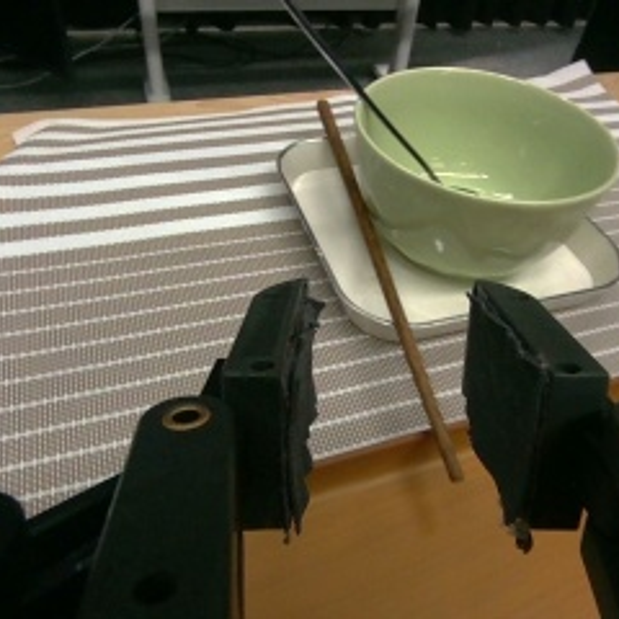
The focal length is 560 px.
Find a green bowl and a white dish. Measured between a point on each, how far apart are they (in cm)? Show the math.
Green bowl: at (522, 156), depth ≈ 30.0 cm
White dish: at (579, 272), depth ≈ 29.1 cm
Gap in the image plane ≈ 6.8 cm
Depth gap = 30.0 - 29.1 = 0.9 cm
Straight-line distance = √(gap in the image plane² + depth gap²) = √(6.8² + 0.9²) = 6.9 cm
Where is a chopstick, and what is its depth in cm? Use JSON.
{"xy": [411, 354], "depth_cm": 21.2}
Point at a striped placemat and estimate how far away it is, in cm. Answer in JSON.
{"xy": [150, 230], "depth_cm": 28.3}
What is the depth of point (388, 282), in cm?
23.8
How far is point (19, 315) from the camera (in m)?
0.237
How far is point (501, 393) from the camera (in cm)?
8.8
